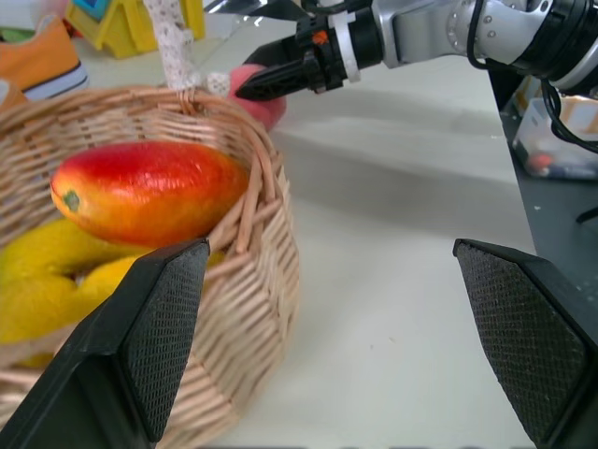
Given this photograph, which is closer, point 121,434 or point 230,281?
point 121,434

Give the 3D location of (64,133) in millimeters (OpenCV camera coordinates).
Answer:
(-156, -61, 244)

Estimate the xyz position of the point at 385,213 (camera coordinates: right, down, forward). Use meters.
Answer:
(0.071, -0.010, 0.302)

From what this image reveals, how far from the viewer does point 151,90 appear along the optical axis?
234 mm

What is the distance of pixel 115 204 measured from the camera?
161 mm

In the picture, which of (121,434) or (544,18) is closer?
(121,434)

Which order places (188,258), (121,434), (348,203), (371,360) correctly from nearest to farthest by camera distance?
(121,434) < (188,258) < (371,360) < (348,203)

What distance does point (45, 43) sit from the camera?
40.8 cm

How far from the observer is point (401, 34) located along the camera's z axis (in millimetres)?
301

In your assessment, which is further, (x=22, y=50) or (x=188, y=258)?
(x=22, y=50)

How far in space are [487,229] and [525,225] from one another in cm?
3.5

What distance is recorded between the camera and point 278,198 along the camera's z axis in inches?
6.40

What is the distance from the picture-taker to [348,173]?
33.8cm

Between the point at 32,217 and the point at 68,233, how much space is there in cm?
5.3

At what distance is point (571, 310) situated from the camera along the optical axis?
0.206ft

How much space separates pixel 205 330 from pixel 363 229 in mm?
177

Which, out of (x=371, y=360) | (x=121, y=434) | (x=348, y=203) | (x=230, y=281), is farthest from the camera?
(x=348, y=203)

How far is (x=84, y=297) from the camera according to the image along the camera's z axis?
18.8 centimetres

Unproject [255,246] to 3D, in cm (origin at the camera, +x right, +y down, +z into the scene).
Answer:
(-1.7, 0.8, 14.6)

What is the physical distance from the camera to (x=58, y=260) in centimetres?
21.5

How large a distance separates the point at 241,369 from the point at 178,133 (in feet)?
0.527

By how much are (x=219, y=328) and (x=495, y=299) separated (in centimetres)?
10.1
